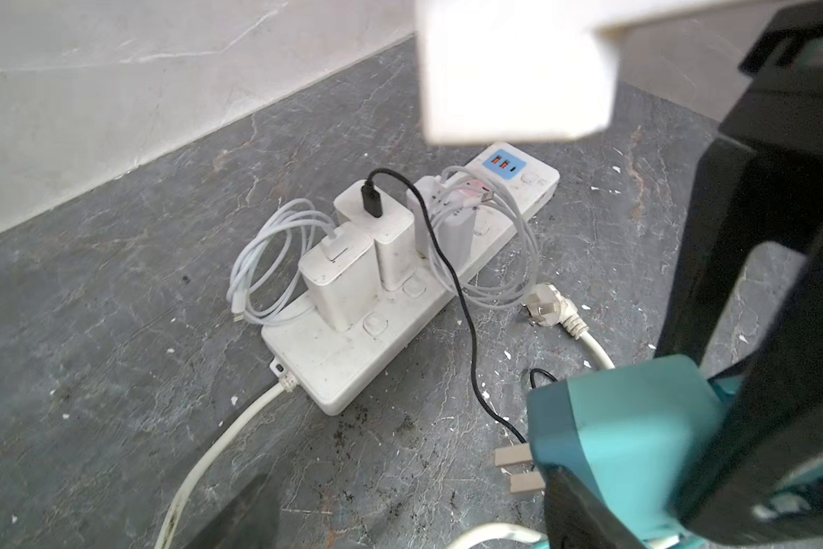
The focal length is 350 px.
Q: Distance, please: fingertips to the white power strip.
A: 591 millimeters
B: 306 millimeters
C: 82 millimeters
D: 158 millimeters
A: D
